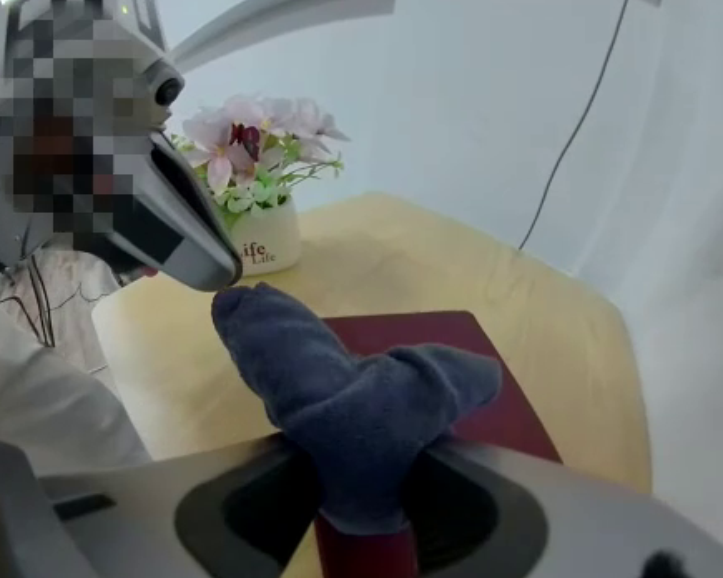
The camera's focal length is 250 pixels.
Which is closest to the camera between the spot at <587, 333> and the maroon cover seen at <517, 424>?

The maroon cover seen at <517, 424> is nearer.

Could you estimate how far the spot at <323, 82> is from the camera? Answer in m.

Estimated at 0.778 m.

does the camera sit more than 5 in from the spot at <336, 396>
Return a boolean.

False

